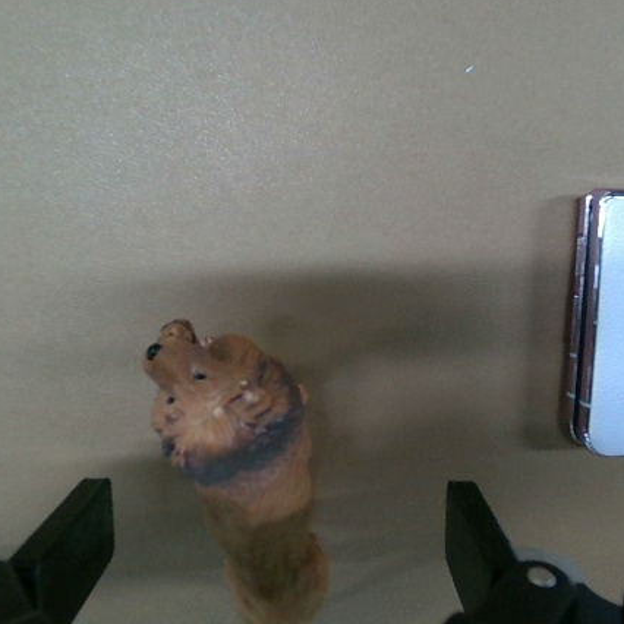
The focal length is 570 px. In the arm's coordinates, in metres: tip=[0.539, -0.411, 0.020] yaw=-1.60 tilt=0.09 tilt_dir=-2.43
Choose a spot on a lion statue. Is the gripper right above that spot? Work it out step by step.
Lion statue: pixel (236, 470)
Spot straight below the gripper: (280, 493)
Gap right in the picture ≈ -0.009 m
Gap up in the picture ≈ 0.026 m
Picture right, in the arm's axes = (cos(yaw), sin(yaw)) = (cos(-1.60), sin(-1.60)) = (-0.029, -1.000)
Picture up, in the arm's axes = (-sin(yaw), cos(yaw)) = (1.000, -0.029)
Move = gap right × picture right + gap up × picture up = -0.009 × (-0.029, -1.000) + 0.026 × (1.000, -0.029) = (0.026, 0.008) m
New position = tip + move = (0.539, -0.411) + (0.026, 0.008) = (0.565, -0.403) m
Distance to move = √(0.026² + 0.008²) = 0.027 m
Lined up (within 0.02 m)? 0.027 ≥ 0.02, so no
